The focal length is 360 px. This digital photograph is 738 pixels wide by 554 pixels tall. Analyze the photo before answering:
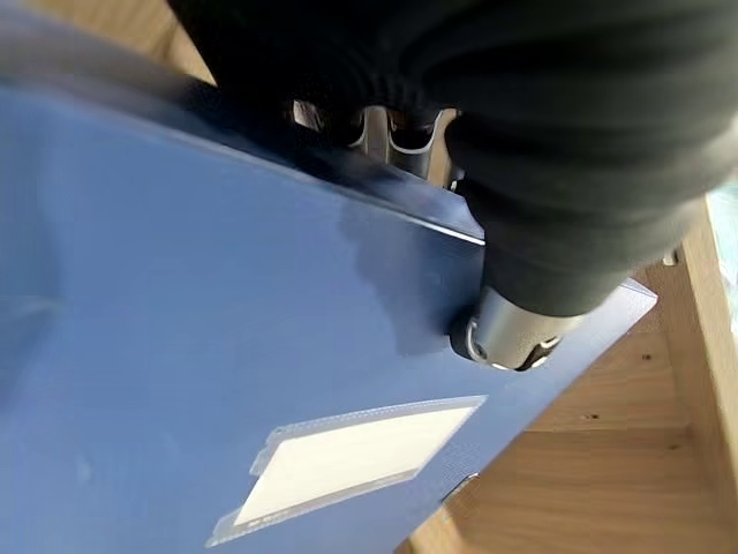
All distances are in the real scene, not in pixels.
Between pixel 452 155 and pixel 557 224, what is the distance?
0.022 m

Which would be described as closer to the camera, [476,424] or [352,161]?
[352,161]

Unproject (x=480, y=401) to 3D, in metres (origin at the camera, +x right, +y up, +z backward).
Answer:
(0.046, -0.047, -0.161)

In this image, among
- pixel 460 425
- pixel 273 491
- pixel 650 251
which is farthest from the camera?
pixel 460 425

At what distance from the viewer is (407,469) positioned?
17.0cm

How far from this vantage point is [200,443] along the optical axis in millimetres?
92

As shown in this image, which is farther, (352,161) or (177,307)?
(352,161)

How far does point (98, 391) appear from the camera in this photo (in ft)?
0.230

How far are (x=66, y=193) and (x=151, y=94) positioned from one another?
0.021m

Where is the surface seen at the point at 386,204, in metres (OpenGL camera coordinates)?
(0.002, 0.019, -0.075)

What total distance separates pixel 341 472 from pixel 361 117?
0.126 meters

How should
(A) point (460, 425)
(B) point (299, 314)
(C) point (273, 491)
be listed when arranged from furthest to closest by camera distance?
(A) point (460, 425) → (C) point (273, 491) → (B) point (299, 314)

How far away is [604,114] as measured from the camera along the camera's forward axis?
4.5cm

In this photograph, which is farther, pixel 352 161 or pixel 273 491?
pixel 273 491

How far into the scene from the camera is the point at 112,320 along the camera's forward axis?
0.207 ft

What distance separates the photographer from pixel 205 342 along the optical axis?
0.074 metres

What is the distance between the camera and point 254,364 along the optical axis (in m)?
0.084

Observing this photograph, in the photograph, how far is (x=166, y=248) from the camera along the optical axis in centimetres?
6.0

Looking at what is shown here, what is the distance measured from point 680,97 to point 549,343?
0.180 feet

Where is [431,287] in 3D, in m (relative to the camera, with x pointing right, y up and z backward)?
(0.014, 0.002, -0.093)

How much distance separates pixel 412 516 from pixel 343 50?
0.782 feet

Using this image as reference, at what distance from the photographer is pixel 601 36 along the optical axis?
0.041 meters
